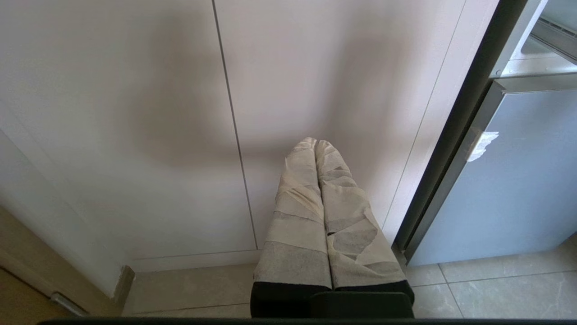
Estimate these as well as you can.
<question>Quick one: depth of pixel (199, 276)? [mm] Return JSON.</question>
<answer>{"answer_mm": 983}</answer>
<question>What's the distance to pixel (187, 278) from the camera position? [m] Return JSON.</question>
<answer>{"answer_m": 0.981}</answer>
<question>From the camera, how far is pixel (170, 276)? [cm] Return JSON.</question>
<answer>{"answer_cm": 98.5}</answer>
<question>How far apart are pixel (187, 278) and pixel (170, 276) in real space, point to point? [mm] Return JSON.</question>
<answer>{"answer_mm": 60}</answer>
